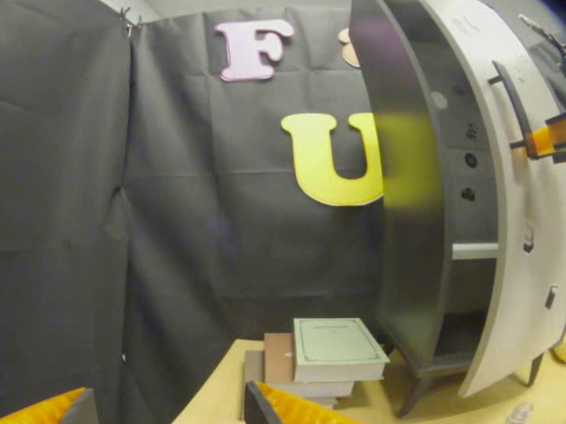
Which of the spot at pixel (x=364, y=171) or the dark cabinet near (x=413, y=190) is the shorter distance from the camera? The dark cabinet near (x=413, y=190)
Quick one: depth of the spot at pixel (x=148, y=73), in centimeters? Roughly 97.4 centimeters
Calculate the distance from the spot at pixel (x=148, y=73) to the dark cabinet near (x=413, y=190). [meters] Roughly 0.975 meters
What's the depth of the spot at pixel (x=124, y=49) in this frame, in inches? Roughly 37.4 inches
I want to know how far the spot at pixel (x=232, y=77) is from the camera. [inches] Roughly 39.1 inches
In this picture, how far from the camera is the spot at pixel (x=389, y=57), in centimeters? Roughly 53.6 centimeters
